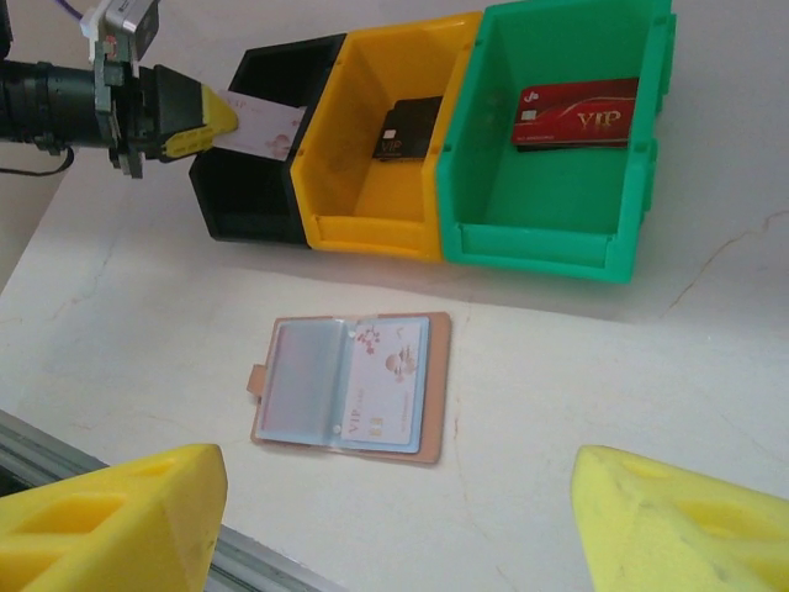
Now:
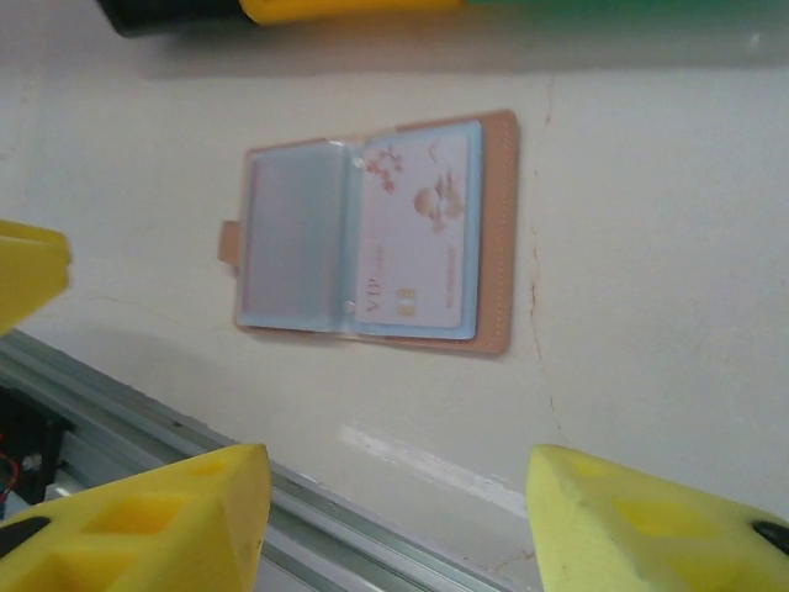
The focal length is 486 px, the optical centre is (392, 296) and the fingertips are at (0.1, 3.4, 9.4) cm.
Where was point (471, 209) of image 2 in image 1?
[420, 369]
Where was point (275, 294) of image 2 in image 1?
[286, 417]
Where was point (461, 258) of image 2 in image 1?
[412, 399]
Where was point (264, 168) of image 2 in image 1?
[288, 331]
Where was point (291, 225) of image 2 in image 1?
[303, 370]
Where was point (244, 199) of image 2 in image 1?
[271, 350]
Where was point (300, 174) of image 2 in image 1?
[312, 338]
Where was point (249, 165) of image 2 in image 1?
[277, 328]
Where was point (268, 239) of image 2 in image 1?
[285, 379]
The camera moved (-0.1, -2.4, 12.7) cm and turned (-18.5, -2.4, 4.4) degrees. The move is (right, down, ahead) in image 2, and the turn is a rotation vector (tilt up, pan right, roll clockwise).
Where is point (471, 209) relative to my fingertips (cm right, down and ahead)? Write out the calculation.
Same point in image 1: (420, 369)
Lens distortion: small
Corrected for the turn = (420, 369) rotated by (18.5, 2.4, -4.4) degrees = (440, 208)
Shift in x = 440 − 471 = -31 px
Pixels from centre = 440 − 392 = 48 px
Depth = (focal length × move right − pixels from centre × move ahead) / shift = (486 × (-0.1) − 48 × 12.7) / (-31) = (-48.6 − 609.6) / (-31) = -658.2 / (-31) = 21.2 cm
Right of the camera = (x − centre x) × depth / focal length = (471 − 392) × 21.2 / 486 = 3.4 cm
Down from the camera = (y − centre y) × depth / focal length = (209 − 296) × 21.2 / 486 = -3.8 cm
From the fingertips = (right, down, depth) − fingertips = (3.4, -3.8, 21.2) − (0.1, 3.4, 9.4) = (3.3, -7.2, 11.8) cm
If I closed now, would that point be between the fingertips? no
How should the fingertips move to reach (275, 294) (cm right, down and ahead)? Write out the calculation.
Same point in image 1: (286, 417)
Lens distortion: small
Corrected for the turn = (286, 417) rotated by (18.5, 2.4, -4.4) degrees = (313, 264)
Shift in x = 313 − 275 = 38 px
Pixels from centre = 313 − 392 = -79 px
Depth = (focal length × move right − pixels from centre × move ahead) / shift = (486 × (-0.1) − (-79) × 12.7) / 38 = (-48.6 − (-1003.3)) / 38 = 954.7 / 38 = 25.1 cm
Right of the camera = (x − centre x) × depth / focal length = (275 − 392) × 25.1 / 486 = -6.0 cm
Down from the camera = (y − centre y) × depth / focal length = (294 − 296) × 25.1 / 486 = -0.1 cm
From the fingertips = (right, down, depth) − fingertips = (-6.0, -0.1, 25.1) − (0.1, 3.4, 9.4) = (-6.1, -3.5, 15.7) cm
If I closed now, would that point be between the fingertips? no
